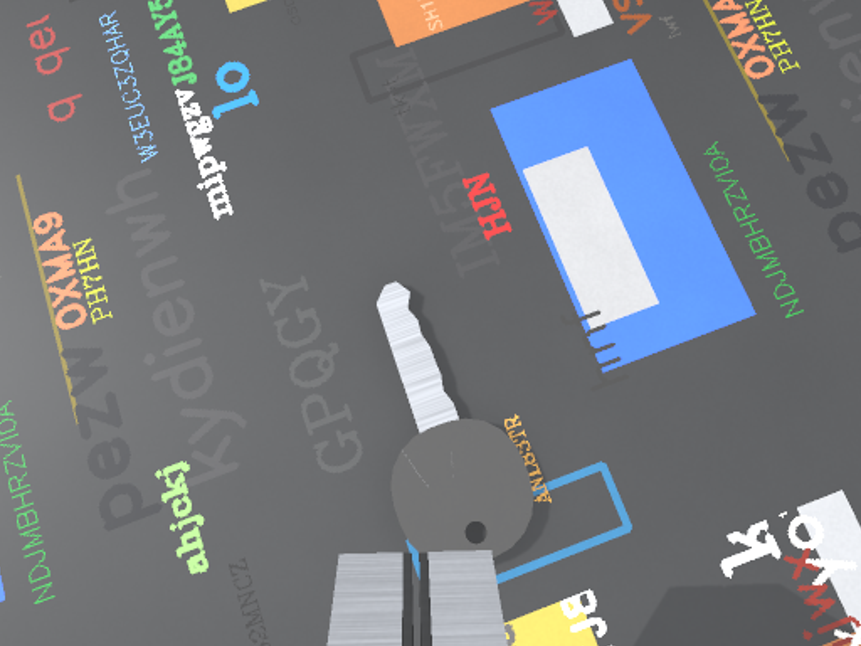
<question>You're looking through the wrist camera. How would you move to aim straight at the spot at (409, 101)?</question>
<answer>0.0 cm left; 6.3 cm up</answer>
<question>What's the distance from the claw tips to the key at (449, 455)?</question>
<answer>4.5 cm</answer>
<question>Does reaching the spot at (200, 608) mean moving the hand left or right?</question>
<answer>Left</answer>
